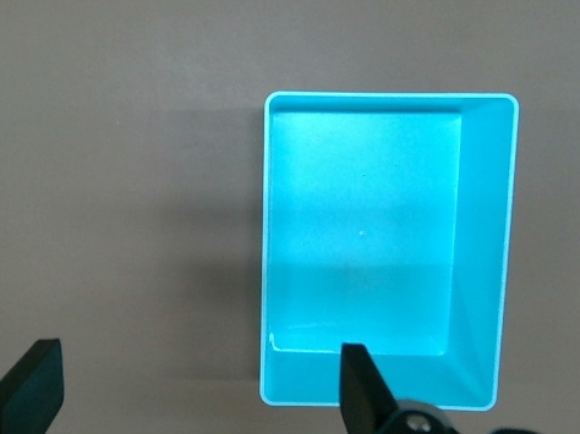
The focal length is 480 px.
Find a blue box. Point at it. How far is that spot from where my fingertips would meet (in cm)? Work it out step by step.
Where the fingertips would meet: at (205, 355), depth ~ 16.4 cm
Blue box: at (389, 186), depth ~ 55.6 cm
Forward = object depth - fingertip depth = 55.6 - 16.4 = 39.2 cm
Right of the fingertips ~ 19.1 cm
Down from the fingertips ~ -5.6 cm
Total distance = sqrt(forward**2 + right**2 + down**2) = sqrt(39.2**2 + 19.1**2 + (-5.6)**2) = 44.0 cm
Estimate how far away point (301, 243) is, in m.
0.568
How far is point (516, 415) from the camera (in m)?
0.579
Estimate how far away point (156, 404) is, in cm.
59.6
